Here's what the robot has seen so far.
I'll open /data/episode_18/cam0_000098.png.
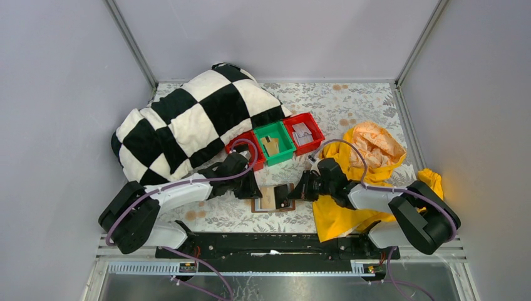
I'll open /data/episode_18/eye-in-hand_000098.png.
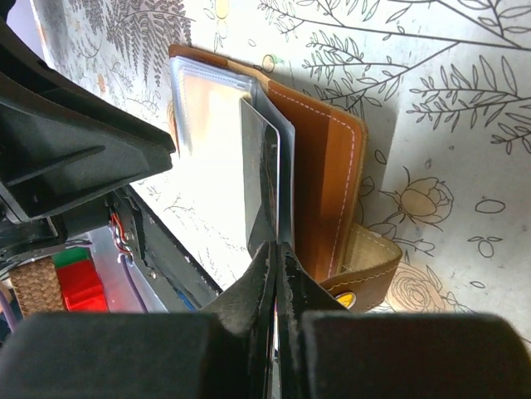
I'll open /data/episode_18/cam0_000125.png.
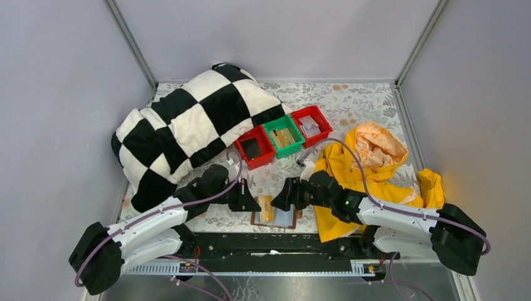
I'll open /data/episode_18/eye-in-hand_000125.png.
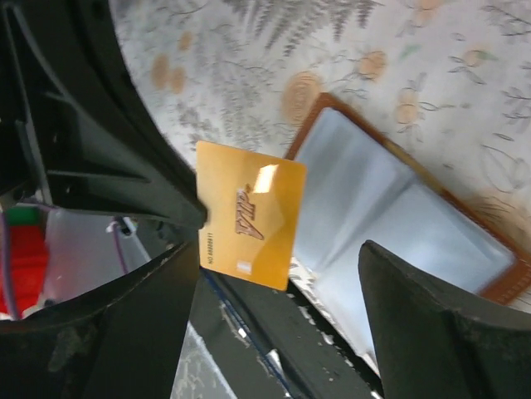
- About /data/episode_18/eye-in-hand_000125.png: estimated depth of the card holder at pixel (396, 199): 20 cm
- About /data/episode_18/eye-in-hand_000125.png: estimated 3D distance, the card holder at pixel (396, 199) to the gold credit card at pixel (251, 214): 8 cm
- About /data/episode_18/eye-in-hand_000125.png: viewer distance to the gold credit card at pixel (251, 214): 18 cm
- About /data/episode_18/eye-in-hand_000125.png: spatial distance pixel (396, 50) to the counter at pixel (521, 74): 7 cm
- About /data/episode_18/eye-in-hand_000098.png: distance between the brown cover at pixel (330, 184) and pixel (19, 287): 83 cm
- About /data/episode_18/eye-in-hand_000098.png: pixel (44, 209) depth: 19 cm
